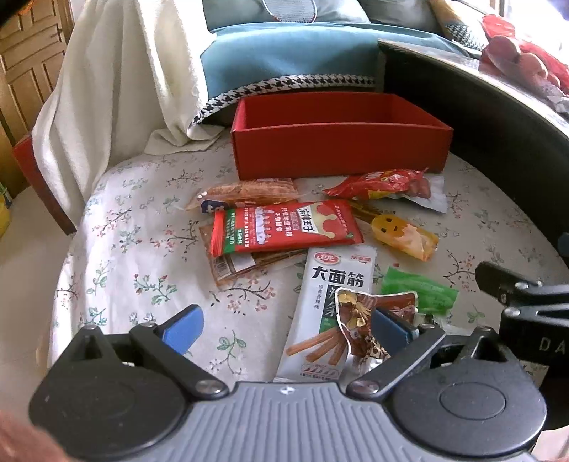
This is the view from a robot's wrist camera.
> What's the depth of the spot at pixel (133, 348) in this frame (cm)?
Depth: 8 cm.
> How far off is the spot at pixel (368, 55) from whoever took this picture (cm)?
That's 40 cm.
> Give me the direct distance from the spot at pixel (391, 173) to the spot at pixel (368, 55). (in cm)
Around 33 cm, point to point.
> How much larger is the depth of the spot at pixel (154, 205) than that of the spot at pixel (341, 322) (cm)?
The spot at pixel (154, 205) is 11 cm farther back.
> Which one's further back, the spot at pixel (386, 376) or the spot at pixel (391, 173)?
The spot at pixel (391, 173).
